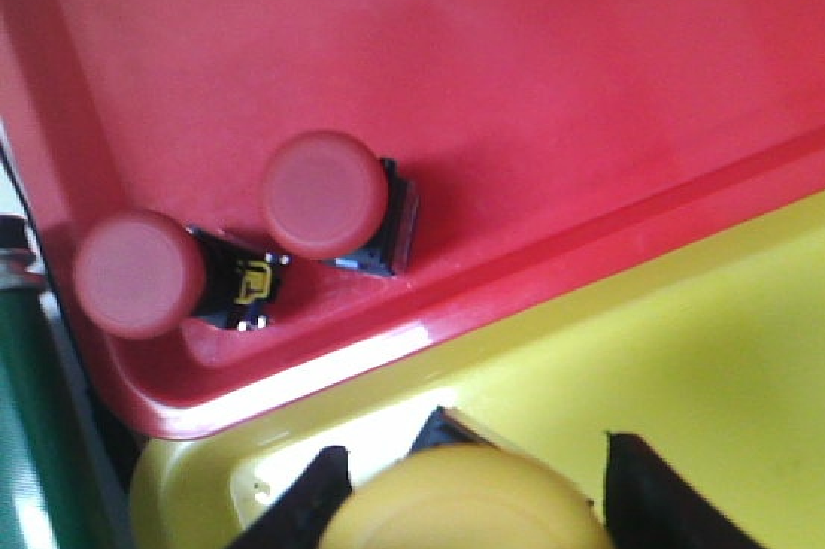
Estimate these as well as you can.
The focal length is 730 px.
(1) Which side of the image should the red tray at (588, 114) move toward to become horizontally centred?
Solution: left
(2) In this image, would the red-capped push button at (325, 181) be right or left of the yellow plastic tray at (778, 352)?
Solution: left
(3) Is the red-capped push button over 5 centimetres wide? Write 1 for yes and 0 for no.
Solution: 0
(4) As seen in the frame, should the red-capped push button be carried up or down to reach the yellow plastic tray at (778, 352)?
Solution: down
